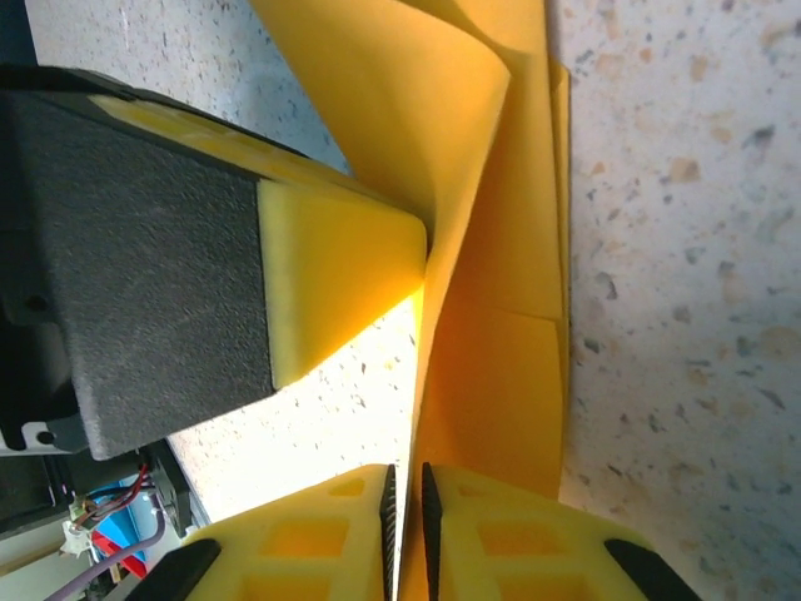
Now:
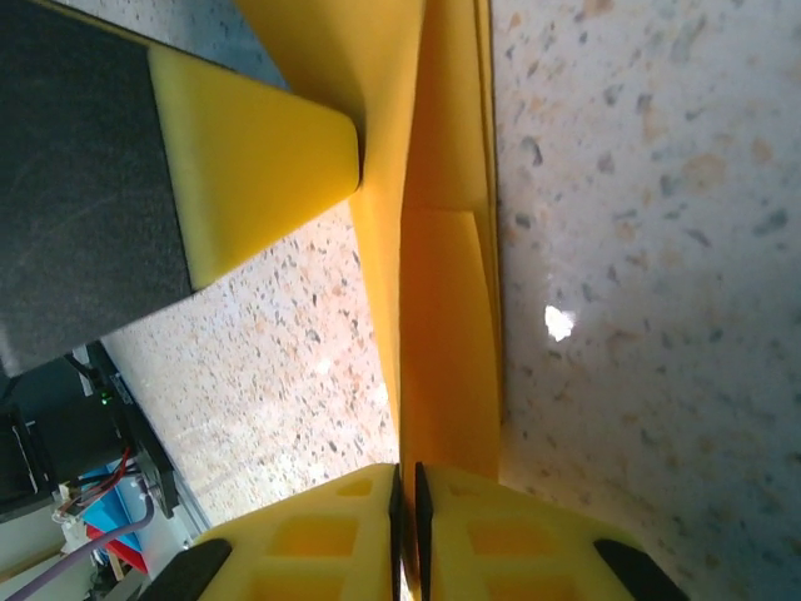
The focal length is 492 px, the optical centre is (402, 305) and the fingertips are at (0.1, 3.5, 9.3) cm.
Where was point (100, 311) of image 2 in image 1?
[186, 406]
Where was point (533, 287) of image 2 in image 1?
[598, 404]
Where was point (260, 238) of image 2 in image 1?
[337, 339]
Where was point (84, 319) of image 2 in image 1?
[170, 413]
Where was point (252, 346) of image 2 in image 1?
[290, 395]
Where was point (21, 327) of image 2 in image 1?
[113, 419]
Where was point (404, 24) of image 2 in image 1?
[475, 148]
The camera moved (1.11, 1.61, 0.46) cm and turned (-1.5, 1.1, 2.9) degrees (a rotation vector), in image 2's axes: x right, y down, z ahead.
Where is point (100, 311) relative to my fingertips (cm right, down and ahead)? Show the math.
In image 1: (186, 406)
Lens distortion: small
With the camera's turn undone = (186, 406) rotated by (1.5, -1.1, -2.9) degrees = (181, 404)
Parallax in y = 404 - 311 = 93 px
Pixels from centre = 404 - 305 = 99 px
Depth = (focal length · move down - pixels from centre · move ahead) / parallax = (492 · 1.61 - 99 · 0.46) / 93 = (792.12 - 45.54) / 93 = 746.58 / 93 = 8.0 cm
Right of the camera = (x - centre x) · depth / focal length = (100 - 402) · 8.0 / 492 = -4.9 cm
Down from the camera = (y - centre y) · depth / focal length = (311 - 305) · 8.0 / 492 = 0.1 cm
From the fingertips = (right, down, depth) - fingertips = (-4.9, 0.1, 8.0) - (0.1, 3.5, 9.3) = (-5.0, -3.4, -1.3) cm
If I closed now, would that point be between the fingertips? no
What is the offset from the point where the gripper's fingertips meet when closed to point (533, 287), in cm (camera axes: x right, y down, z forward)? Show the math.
In image 1: (598, 404)
Lens distortion: small
With the camera's turn undone = (598, 404) rotated by (1.5, -1.1, -2.9) degrees = (591, 380)
Parallax in y = 380 - 287 = 93 px
Pixels from centre = 380 - 305 = 75 px
Depth = (focal length · move down - pixels from centre · move ahead) / parallax = (492 · 1.61 - 75 · 0.46) / 93 = (792.12 - 34.5) / 93 = 757.62 / 93 = 8.1 cm
Right of the camera = (x - centre x) · depth / focal length = (533 - 402) · 8.1 / 492 = 2.2 cm
Down from the camera = (y - centre y) · depth / focal length = (287 - 305) · 8.1 / 492 = -0.3 cm
From the fingertips = (right, down, depth) - fingertips = (2.2, -0.3, 8.1) - (0.1, 3.5, 9.3) = (2.1, -3.8, -1.2) cm
If I closed now, would that point be between the fingertips? no
